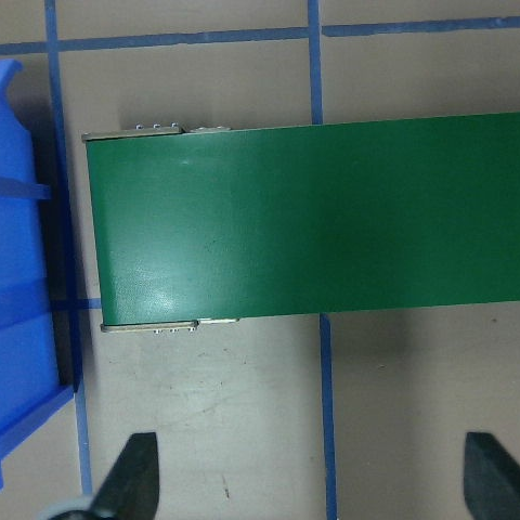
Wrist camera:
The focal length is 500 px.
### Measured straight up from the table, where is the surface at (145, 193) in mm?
Approximately 69 mm

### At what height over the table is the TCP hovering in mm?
Approximately 318 mm

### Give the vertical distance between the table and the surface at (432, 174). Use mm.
Approximately 68 mm

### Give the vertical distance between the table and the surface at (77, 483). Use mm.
Approximately 0 mm

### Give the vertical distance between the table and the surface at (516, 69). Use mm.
Approximately 0 mm

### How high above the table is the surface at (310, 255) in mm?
Approximately 68 mm

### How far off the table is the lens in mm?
Approximately 473 mm

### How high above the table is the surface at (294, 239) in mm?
Approximately 68 mm

